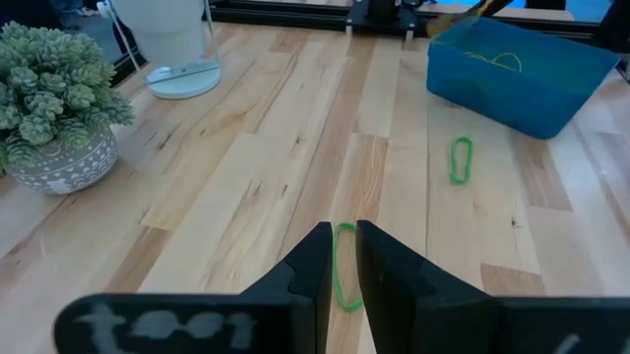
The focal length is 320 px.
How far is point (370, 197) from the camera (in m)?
0.312
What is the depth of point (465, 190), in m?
0.316
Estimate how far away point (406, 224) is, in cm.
28.9
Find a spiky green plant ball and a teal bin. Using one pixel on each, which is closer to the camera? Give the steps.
Spiky green plant ball: pixel (62, 104), depth ~ 26.0 cm
Teal bin: pixel (528, 89), depth ~ 34.4 cm
Depths: 26.0 < 34.4
Closer: spiky green plant ball
